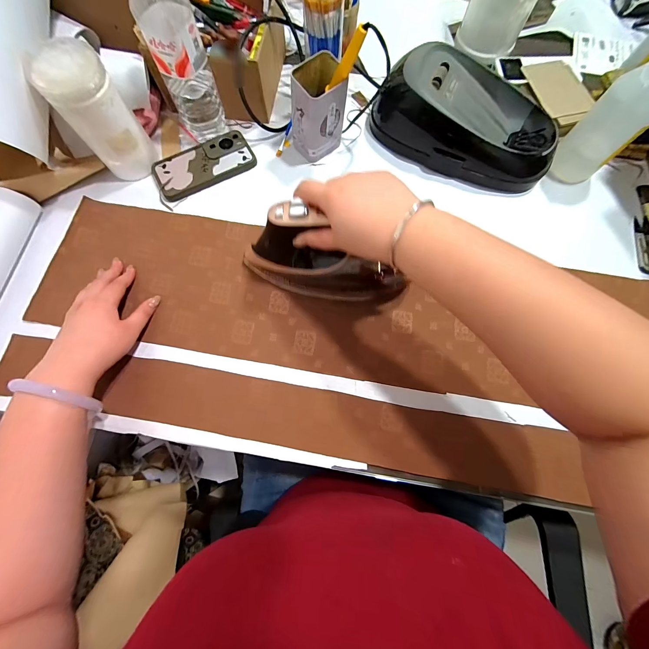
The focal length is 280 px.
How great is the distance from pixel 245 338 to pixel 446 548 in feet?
1.05

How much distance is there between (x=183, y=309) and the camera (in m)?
0.42

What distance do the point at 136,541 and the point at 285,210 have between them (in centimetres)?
70.7

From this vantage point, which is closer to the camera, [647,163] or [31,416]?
[31,416]

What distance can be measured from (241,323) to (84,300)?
0.20 m

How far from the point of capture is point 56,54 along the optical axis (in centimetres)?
34.2

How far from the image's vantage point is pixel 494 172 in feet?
1.48

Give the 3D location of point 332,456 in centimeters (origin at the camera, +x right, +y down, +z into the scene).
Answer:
(1.0, 17.0, 36.6)

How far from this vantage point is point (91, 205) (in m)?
0.46

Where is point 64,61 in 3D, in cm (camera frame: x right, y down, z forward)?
(-31.3, -31.7, 34.2)

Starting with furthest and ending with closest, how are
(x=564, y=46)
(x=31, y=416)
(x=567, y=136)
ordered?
(x=564, y=46), (x=567, y=136), (x=31, y=416)

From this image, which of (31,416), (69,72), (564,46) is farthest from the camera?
(564,46)

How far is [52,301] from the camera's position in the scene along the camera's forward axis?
417mm

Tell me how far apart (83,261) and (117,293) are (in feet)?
0.37

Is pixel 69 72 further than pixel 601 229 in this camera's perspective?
No

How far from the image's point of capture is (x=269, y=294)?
42.4 centimetres

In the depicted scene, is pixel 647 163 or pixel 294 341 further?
pixel 647 163

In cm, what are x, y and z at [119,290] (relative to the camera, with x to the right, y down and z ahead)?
(-28.1, -4.6, 38.8)

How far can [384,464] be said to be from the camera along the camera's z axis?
367 millimetres

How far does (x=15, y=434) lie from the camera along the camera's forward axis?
0.28 meters

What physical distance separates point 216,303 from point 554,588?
26.94 inches

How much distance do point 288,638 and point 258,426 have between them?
0.763 ft

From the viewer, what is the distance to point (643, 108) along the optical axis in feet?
1.19
